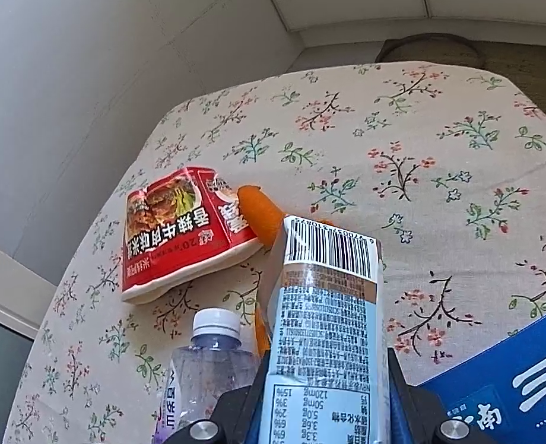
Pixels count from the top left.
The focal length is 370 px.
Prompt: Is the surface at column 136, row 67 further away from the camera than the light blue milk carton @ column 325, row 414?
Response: yes

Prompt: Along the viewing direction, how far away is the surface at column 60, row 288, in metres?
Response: 0.407 m

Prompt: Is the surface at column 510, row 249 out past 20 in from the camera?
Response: no

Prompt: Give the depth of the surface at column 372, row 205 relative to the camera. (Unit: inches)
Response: 9.9 in

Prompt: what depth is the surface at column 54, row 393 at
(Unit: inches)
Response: 12.4 in

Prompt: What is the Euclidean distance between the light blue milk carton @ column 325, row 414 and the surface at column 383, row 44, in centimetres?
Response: 96.2 cm

